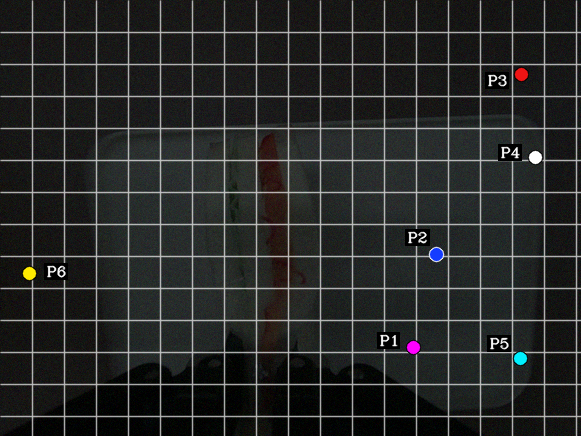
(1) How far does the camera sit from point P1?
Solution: Looks like 0.325 metres.
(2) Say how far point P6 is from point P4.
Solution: Straight line: 0.454 metres.
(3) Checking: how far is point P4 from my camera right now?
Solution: About 0.300 metres.
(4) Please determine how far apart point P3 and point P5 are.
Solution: Approximately 0.254 metres.
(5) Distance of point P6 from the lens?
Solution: 0.312 metres or so.
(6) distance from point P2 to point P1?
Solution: Roughly 0.089 metres.
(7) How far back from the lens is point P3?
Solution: 0.291 metres.
